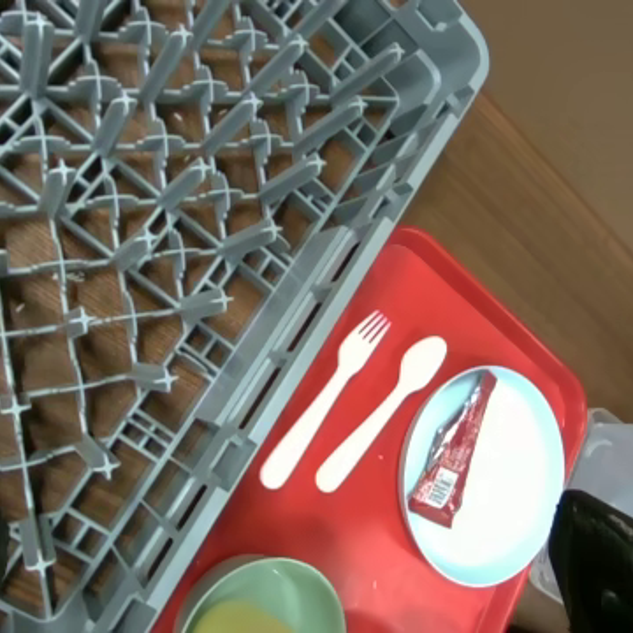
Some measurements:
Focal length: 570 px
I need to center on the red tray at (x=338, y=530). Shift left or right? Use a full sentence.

Measured against the claw, the red tray at (x=338, y=530) lies right.

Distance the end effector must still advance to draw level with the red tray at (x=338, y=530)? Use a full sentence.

The gripper's remaining advance to be level with the red tray at (x=338, y=530) is 250 mm.

